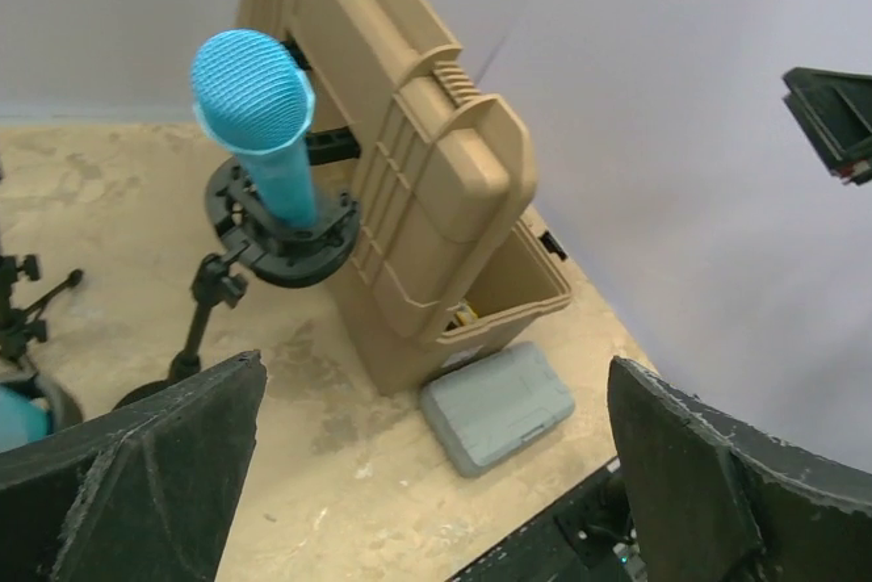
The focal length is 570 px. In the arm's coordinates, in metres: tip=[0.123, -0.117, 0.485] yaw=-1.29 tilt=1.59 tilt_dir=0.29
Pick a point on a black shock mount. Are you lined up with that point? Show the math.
Black shock mount: pixel (283, 227)
Where the gripper would land, going straight down: below the picture
Offset right in the picture ~ -0.045 m
Offset up in the picture ~ 0.186 m
Picture right, in the arm's axes = (cos(yaw), sin(yaw)) = (cos(-1.29), sin(-1.29)) = (0.277, -0.961)
Picture up, in the arm's axes = (-sin(yaw), cos(yaw)) = (0.961, 0.277)
Move = offset right * picture right + offset up * picture up = -0.045 * (0.277, -0.961) + 0.186 * (0.961, 0.277) = (0.166, 0.095) m
Goal = tip + move = (0.123, -0.117) + (0.166, 0.095) = (0.289, -0.022) m
Distance to move = sqrt(0.166**2 + 0.095**2) = 0.191 m
Lined up (within 0.02 m)? 0.191 >= 0.02, so no
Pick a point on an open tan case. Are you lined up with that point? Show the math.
Open tan case: pixel (427, 175)
Where the gripper would land, going straight down: below the picture
Offset right in the picture ~ 0.037 m
Offset up in the picture ~ 0.243 m
Picture right, in the arm's axes = (cos(yaw), sin(yaw)) = (cos(-1.29), sin(-1.29)) = (0.277, -0.961)
Picture up, in the arm's axes = (-sin(yaw), cos(yaw)) = (0.961, 0.277)
Move = offset right * picture right + offset up * picture up = 0.037 * (0.277, -0.961) + 0.243 * (0.961, 0.277) = (0.244, 0.032) m
Goal = tip + move = (0.123, -0.117) + (0.244, 0.032) = (0.367, -0.085) m
Distance to move = sqrt(0.244**2 + 0.032**2) = 0.246 m
Lined up (within 0.02 m)? 0.246 >= 0.02, so no
